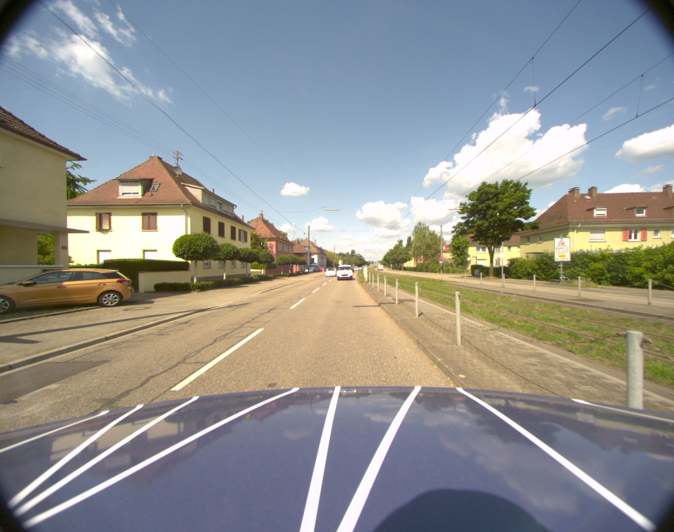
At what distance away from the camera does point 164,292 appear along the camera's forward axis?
1493 centimetres

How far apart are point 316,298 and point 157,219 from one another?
16.0 meters

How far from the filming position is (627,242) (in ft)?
89.1

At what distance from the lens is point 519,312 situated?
889 cm

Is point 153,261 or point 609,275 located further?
point 609,275

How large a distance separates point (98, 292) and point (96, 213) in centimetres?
1620

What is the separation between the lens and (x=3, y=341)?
5489 mm

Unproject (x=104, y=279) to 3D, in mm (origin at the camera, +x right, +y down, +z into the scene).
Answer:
(-8971, 408, 9068)

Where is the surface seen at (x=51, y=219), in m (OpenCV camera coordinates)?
(-12.40, -2.13, 10.22)

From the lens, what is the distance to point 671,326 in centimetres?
654

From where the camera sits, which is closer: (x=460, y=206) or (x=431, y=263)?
(x=460, y=206)

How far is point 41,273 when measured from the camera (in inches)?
390

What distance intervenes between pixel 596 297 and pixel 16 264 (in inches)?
1158

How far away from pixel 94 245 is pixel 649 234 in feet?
184

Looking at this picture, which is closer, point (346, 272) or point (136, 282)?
point (136, 282)

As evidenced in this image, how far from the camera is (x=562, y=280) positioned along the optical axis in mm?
22670

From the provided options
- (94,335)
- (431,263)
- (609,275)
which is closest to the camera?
(94,335)

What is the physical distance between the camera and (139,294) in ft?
48.2

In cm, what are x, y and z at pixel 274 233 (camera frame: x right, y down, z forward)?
(-1187, -658, 4436)

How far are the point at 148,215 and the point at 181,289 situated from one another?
9136 millimetres

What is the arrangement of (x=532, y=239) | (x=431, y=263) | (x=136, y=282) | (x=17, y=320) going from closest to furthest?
(x=17, y=320), (x=136, y=282), (x=532, y=239), (x=431, y=263)

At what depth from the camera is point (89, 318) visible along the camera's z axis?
7.92m

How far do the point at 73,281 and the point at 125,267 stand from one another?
280 inches
